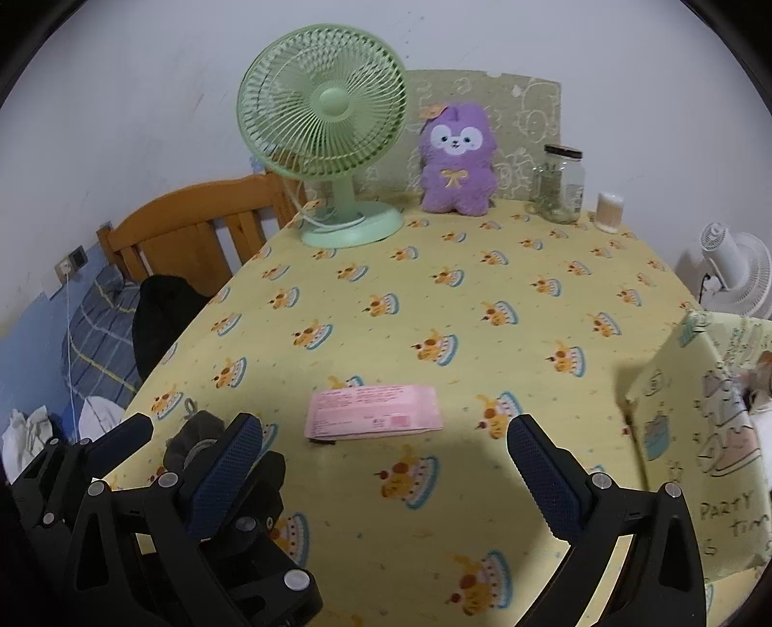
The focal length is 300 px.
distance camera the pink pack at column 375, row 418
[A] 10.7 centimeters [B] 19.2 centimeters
B
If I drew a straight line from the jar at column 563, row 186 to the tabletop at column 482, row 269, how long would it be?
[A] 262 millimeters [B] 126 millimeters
A
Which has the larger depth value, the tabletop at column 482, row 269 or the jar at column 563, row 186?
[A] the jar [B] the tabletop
A
